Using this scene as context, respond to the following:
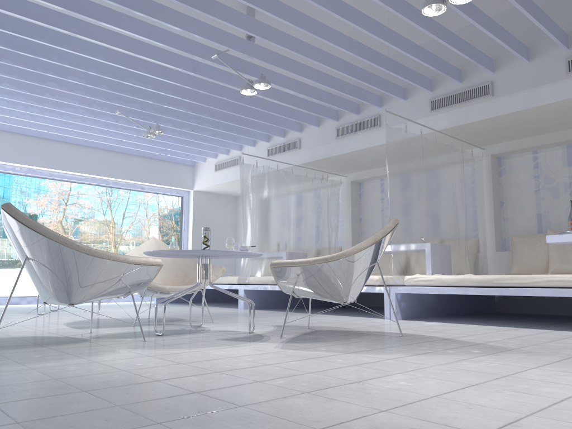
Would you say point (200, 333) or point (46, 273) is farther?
point (200, 333)

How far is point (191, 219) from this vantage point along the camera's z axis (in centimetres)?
903

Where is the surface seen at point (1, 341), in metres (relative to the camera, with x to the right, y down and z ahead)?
(-1.62, 0.72, 2.82)

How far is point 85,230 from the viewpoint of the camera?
9455 mm

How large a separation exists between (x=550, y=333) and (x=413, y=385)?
222 cm

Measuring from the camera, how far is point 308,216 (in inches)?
277

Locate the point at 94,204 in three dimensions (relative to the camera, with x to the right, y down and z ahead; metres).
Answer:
(-3.72, -0.19, 9.61)

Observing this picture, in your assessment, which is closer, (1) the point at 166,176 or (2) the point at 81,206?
(1) the point at 166,176

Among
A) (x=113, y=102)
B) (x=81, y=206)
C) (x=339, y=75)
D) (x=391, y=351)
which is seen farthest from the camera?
(x=81, y=206)

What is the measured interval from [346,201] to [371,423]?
6542 millimetres

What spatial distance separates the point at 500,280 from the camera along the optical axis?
12.5 ft

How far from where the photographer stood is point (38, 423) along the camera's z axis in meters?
1.19

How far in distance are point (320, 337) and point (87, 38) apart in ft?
10.8

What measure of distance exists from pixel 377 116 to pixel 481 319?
2.70 m

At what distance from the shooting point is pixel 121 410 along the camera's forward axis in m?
1.31

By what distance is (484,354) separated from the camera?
2.36 metres

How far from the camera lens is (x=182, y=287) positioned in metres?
4.02

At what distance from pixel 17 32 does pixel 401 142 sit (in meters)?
3.62

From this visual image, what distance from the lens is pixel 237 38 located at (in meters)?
4.60

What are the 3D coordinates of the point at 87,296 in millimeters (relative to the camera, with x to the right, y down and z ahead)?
(-1080, 446, 2701)

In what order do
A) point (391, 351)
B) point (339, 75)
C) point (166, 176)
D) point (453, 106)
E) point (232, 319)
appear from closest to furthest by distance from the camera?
point (391, 351) < point (232, 319) < point (453, 106) < point (339, 75) < point (166, 176)

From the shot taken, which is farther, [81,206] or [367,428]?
[81,206]

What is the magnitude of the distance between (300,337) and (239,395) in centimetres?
158
